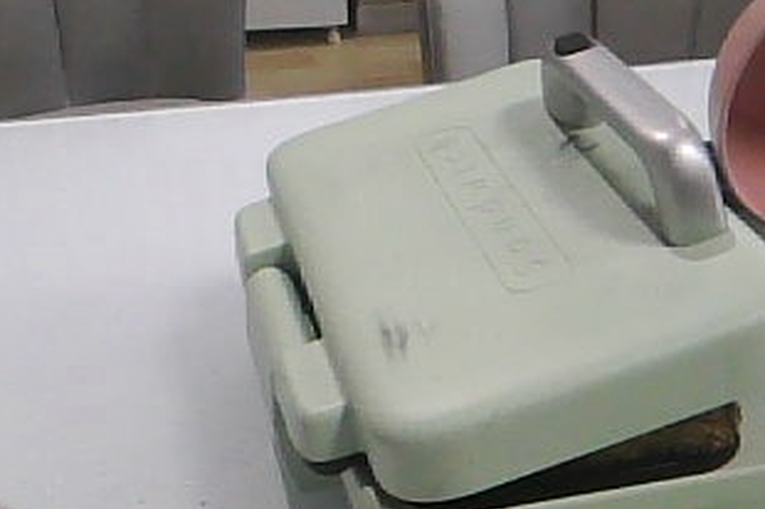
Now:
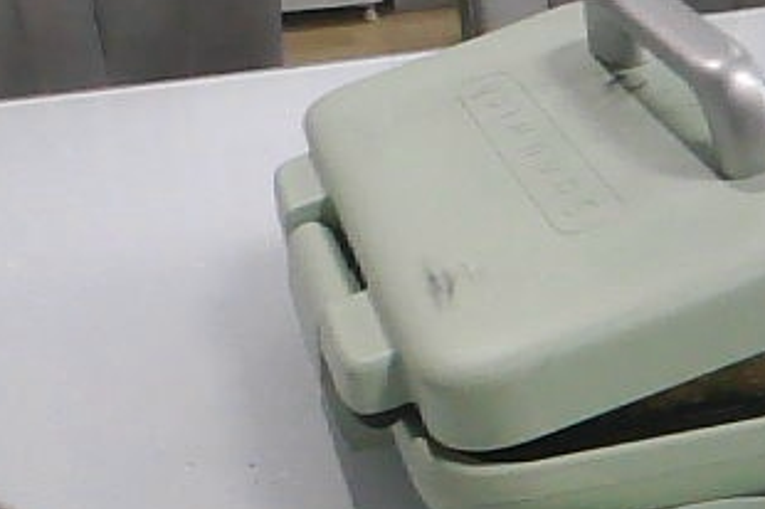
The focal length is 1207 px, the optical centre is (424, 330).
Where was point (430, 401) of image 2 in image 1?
[379, 452]
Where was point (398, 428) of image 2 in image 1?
[348, 476]
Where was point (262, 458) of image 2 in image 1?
[214, 496]
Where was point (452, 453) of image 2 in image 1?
[399, 503]
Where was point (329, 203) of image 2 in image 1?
[288, 250]
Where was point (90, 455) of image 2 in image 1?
[43, 489]
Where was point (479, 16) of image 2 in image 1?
[441, 50]
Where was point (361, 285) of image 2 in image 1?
[317, 334]
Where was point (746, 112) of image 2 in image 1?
[690, 184]
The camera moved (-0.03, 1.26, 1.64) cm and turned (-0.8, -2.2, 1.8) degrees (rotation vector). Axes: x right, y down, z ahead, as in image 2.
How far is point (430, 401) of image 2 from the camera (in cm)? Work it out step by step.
Same point in image 1: (379, 452)
Lens distortion: small
Corrected for the turn = (379, 452) rotated by (0.8, 2.2, -1.8) degrees = (429, 436)
Shift in y = 436 - 401 = 35 px
Pixels from centre = 436 - 330 = 106 px
Depth = (focal length * move down - pixels from centre * move ahead) / shift = (1207 * 1.26 - 106 * 1.64) / 35 = (1520.82 - 173.84) / 35 = 1346.98 / 35 = 38.5 cm
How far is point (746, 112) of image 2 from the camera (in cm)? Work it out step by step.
Same point in image 1: (690, 184)
Lens distortion: small
Corrected for the turn = (690, 184) rotated by (0.8, 2.2, -1.8) degrees = (735, 156)
Shift in y = 156 - 112 = 44 px
Pixels from centre = 156 - 330 = -174 px
Depth = (focal length * move down - pixels from centre * move ahead) / shift = (1207 * 1.26 - (-174) * 1.64) / 44 = (1520.82 - (-285.36)) / 44 = 1806.18 / 44 = 41.0 cm
